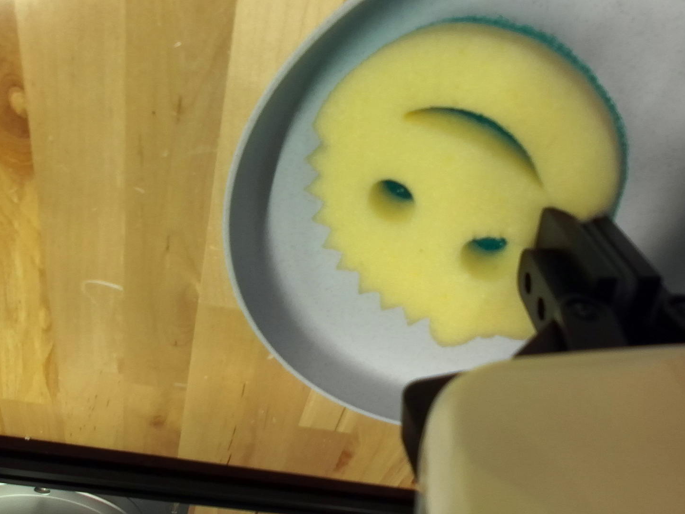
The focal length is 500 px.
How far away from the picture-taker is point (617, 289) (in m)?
0.113

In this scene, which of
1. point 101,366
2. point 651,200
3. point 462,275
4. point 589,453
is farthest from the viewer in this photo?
point 101,366

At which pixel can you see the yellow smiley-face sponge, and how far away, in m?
(476,143), 0.138 m

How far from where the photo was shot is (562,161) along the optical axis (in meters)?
0.134

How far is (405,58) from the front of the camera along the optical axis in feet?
0.433

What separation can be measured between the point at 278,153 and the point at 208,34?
48mm

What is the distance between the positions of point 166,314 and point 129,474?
0.489ft

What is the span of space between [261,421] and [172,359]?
0.242ft

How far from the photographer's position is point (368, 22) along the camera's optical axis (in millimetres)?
165

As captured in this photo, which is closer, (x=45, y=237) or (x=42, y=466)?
(x=45, y=237)

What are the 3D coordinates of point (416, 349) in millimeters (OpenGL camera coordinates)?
(41, -51, -276)

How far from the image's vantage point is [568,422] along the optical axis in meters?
0.067

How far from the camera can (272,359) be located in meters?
0.286

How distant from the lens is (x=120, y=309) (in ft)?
0.858

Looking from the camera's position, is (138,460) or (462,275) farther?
(138,460)

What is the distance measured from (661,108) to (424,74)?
0.118 m

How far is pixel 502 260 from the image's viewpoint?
0.520 feet

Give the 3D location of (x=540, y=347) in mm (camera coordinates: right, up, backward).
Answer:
(42, -19, -104)
